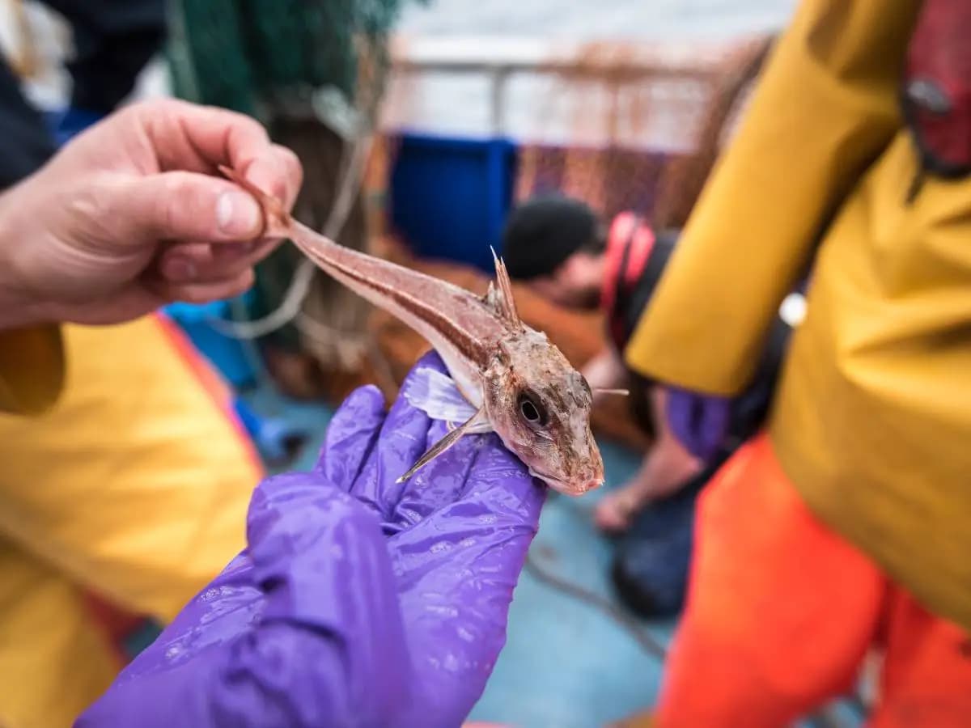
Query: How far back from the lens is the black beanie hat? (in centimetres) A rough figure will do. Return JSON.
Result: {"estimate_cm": 148}
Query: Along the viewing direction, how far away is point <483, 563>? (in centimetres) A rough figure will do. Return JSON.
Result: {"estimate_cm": 75}
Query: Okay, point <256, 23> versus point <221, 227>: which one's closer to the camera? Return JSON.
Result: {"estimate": "point <221, 227>"}
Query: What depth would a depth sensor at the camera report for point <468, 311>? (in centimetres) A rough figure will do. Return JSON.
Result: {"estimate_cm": 87}
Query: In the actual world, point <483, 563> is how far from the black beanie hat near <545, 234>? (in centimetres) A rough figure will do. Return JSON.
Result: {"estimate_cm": 90}
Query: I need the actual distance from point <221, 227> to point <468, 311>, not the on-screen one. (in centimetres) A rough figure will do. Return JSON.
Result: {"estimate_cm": 38}
